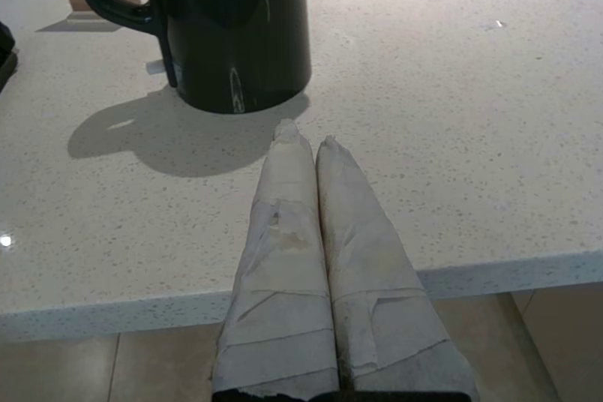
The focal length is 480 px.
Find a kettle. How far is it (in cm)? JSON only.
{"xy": [232, 7], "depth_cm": 38.2}
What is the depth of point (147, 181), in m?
0.39
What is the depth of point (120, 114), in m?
0.46
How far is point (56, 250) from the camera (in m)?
0.35
